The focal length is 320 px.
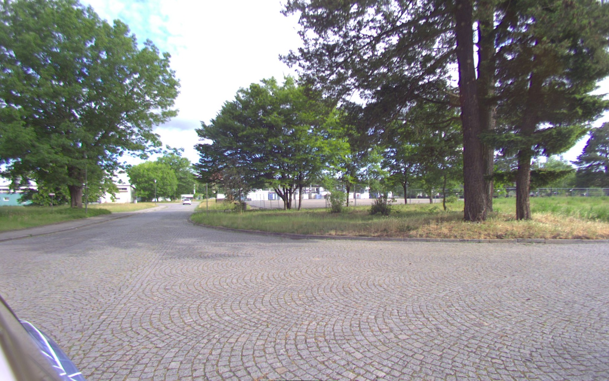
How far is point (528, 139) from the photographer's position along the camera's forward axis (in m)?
11.2

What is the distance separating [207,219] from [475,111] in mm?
15481

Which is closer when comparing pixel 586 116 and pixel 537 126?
pixel 586 116

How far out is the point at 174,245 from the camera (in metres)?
10.8

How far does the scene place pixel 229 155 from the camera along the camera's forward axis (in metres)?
29.2

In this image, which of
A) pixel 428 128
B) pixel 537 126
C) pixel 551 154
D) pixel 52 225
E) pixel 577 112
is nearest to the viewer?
pixel 577 112

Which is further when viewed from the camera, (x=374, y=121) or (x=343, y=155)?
(x=343, y=155)

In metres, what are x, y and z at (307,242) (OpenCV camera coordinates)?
(0.30, 1.99, 12.23)

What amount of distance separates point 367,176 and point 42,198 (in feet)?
161

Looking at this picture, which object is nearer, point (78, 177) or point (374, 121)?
point (374, 121)

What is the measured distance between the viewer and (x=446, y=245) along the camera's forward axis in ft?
33.7

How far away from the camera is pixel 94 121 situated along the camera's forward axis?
28325 mm

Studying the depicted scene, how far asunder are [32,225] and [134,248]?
1299 centimetres

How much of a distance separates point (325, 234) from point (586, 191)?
9806cm

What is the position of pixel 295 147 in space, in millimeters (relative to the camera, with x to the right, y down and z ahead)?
(-342, -3276, 25384)

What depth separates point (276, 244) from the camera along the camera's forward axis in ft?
36.9

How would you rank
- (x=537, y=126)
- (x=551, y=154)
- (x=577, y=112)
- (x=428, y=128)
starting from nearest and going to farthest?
(x=577, y=112) → (x=551, y=154) → (x=537, y=126) → (x=428, y=128)

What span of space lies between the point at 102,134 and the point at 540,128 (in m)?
30.9

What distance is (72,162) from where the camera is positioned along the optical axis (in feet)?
76.4

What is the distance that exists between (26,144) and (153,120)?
9.73 metres

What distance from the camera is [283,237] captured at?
43.4 feet

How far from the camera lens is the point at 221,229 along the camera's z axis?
1647 cm

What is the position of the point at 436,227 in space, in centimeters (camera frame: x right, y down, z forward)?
(524, 141, 1210)
